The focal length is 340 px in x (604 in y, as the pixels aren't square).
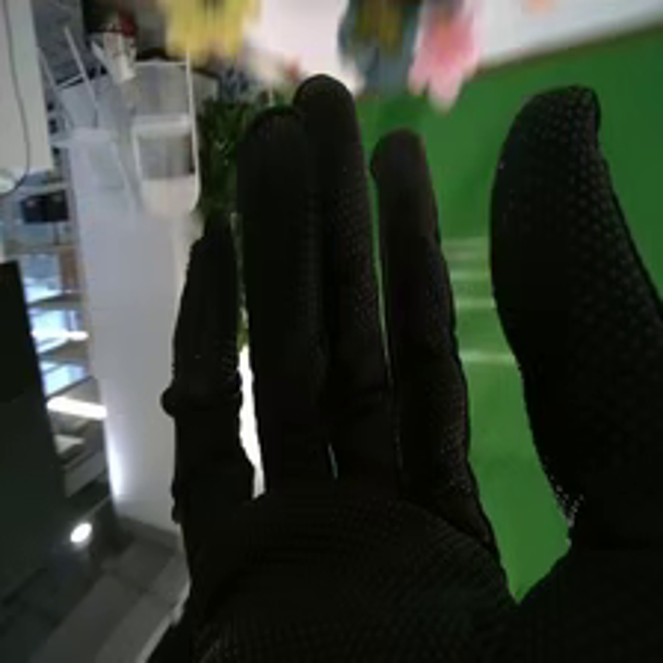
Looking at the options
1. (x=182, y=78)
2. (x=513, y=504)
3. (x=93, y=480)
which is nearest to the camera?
(x=513, y=504)

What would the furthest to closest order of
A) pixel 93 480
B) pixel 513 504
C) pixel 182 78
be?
pixel 93 480
pixel 182 78
pixel 513 504

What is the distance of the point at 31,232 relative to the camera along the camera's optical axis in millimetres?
3672

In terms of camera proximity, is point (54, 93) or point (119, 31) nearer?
point (119, 31)

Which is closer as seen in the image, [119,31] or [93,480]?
[119,31]

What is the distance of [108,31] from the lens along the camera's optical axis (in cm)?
159.4

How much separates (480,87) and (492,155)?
0.446ft

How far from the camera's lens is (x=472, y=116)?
115.6 centimetres

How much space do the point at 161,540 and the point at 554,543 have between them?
3.118 metres

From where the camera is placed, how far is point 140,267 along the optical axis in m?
2.734

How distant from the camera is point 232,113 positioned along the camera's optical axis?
2.599m

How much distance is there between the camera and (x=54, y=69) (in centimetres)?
257.4

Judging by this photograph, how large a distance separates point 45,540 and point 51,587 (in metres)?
2.973

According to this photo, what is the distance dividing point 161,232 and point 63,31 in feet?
3.367

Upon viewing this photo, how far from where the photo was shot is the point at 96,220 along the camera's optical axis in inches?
109.18

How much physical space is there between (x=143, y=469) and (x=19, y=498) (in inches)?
103.26

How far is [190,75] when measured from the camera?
2464 millimetres

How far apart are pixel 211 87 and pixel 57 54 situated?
1147mm

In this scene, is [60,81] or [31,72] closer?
[31,72]

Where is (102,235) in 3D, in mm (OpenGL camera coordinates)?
(-1950, 443, -2779)

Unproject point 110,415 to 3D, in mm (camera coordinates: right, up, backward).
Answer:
(-2045, -446, -3032)

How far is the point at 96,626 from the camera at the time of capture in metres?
2.591

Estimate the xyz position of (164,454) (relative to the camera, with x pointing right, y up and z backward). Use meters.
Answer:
(-1.509, -0.624, -2.945)
